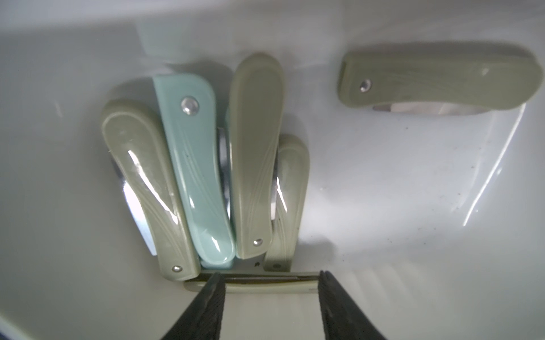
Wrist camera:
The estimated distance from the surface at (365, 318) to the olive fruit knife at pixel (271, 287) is 8.0 centimetres.
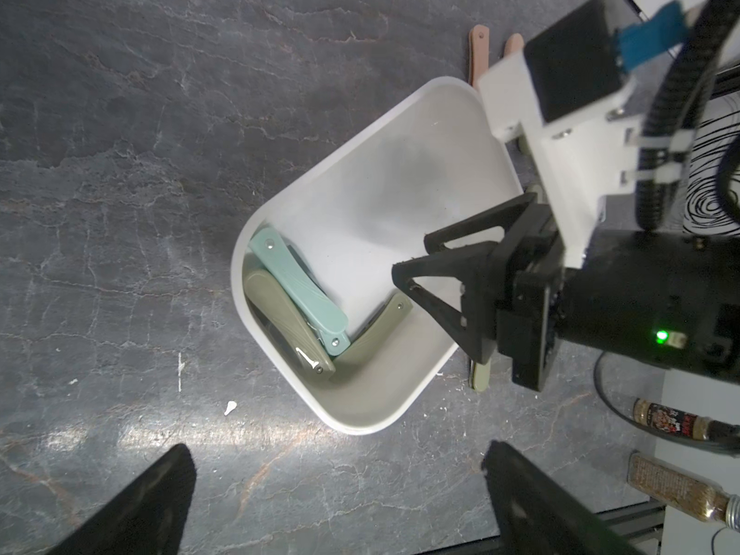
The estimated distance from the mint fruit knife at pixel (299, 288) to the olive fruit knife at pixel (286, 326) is 2.8 centimetres.
